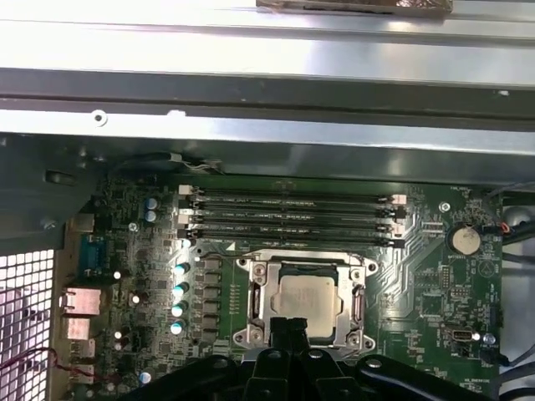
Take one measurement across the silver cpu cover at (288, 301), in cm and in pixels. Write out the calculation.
Physical span ≈ 8.2 cm
Edge pixels: (248, 299), (363, 305)
Span in the image = √((363 - 248)² + (305 - 299)²) = 115 px
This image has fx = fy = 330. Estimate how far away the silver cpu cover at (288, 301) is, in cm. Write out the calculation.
Distance = focal length · physical span / span in the image = 330 · 8.2 / 115 = 23.5 cm
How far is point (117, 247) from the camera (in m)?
0.24
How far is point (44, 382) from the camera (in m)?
0.20
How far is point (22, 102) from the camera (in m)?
0.10
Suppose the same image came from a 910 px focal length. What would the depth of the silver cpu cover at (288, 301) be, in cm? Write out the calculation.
Distance = focal length · physical span / span in the image = 910 · 8.2 / 115 = 64.9 cm
